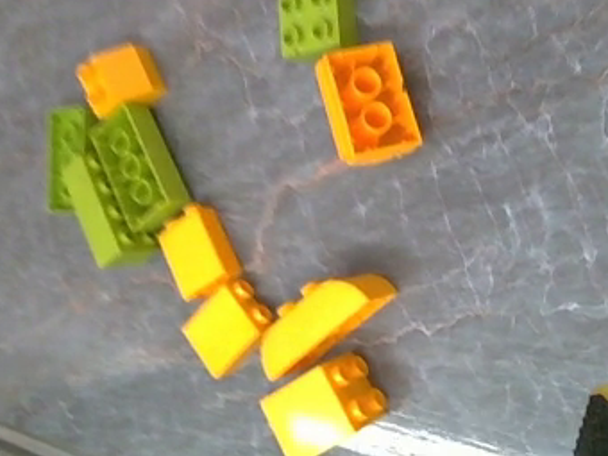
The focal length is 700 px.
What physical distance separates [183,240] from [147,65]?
0.342 feet

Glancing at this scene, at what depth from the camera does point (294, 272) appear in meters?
0.351

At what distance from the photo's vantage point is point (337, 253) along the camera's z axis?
33.8cm

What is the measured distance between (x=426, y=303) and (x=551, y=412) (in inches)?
2.58

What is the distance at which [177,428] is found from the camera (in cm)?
39.4

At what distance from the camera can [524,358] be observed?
0.295 meters

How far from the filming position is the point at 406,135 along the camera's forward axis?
0.982ft

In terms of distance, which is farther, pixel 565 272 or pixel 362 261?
pixel 362 261

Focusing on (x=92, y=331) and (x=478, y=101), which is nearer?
(x=478, y=101)

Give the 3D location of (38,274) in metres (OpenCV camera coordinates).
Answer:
(-0.172, 0.030, 0.453)

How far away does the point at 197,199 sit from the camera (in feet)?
1.249

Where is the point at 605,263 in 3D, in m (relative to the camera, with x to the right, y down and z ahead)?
(0.117, 0.013, 0.277)

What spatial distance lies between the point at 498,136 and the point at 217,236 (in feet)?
0.493

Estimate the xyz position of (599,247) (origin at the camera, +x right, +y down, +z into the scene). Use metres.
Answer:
(0.115, 0.007, 0.278)

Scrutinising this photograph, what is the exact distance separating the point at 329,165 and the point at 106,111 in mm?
132

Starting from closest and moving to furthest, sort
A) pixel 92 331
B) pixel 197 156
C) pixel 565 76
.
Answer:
pixel 565 76 → pixel 197 156 → pixel 92 331

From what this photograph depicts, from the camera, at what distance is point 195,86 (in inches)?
14.93

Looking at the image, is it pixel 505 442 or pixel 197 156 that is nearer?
pixel 505 442

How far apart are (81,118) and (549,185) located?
268 millimetres

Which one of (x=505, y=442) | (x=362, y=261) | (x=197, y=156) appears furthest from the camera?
(x=197, y=156)

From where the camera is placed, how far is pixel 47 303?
44.9 cm

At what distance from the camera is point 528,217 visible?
0.291 meters

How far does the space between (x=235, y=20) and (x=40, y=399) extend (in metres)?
0.272
